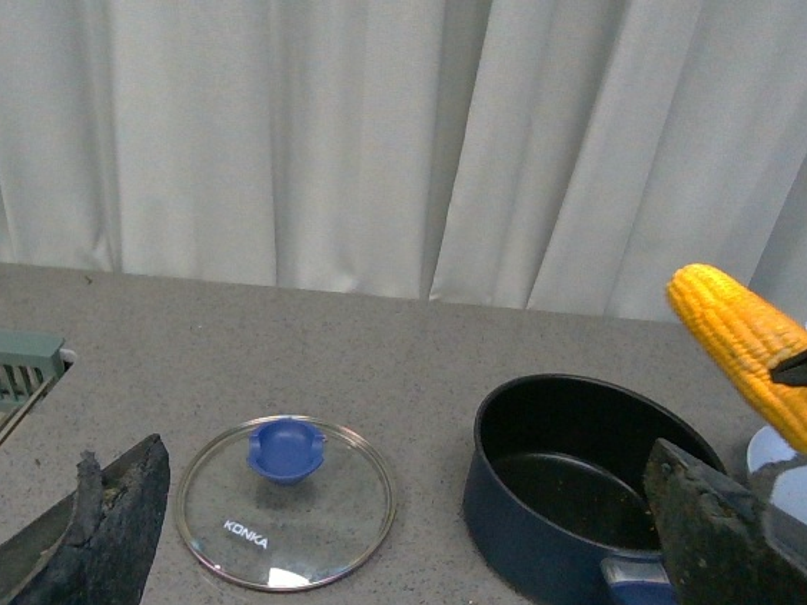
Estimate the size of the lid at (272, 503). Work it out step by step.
Real size ≈ 16.9 cm
Edges: (176, 503), (395, 503)
Size in pixels = 395 - 176 = 219 px
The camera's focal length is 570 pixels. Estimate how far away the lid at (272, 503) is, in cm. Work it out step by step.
Distance = focal length · real size / size in pixels = 570 · 16.9 / 219 = 44.0 cm
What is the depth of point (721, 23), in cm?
55.3
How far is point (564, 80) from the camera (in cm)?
59.1
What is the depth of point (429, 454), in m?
0.50
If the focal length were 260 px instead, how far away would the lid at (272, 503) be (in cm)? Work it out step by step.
Distance = focal length · real size / size in pixels = 260 · 16.9 / 219 = 20.1 cm
